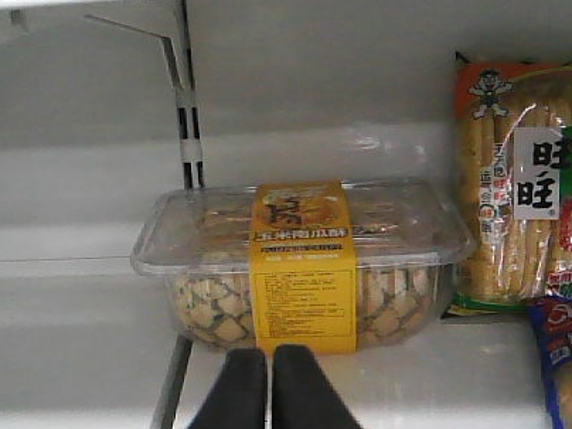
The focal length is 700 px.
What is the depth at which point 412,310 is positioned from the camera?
19.67 inches

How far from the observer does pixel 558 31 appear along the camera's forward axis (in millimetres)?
552

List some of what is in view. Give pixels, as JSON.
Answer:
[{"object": "clear snack tub", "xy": [300, 262]}]

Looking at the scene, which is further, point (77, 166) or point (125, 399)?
point (77, 166)

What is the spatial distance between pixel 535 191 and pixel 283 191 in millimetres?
192

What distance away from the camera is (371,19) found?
556 mm

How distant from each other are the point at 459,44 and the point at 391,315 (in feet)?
0.73

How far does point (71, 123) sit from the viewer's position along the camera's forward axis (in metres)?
0.61

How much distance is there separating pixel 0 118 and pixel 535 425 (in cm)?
49.3

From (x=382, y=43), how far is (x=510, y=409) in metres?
0.29

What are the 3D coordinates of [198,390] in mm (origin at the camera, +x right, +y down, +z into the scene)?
(-60, 122, 480)

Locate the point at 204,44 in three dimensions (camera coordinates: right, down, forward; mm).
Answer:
(-67, -139, 573)

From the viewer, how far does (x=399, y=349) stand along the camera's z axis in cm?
50.6

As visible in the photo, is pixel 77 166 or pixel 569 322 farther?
pixel 77 166

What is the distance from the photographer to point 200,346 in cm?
53.1

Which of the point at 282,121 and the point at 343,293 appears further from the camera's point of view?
the point at 282,121

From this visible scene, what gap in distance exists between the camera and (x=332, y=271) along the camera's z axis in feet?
1.52

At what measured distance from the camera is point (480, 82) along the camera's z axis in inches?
20.83
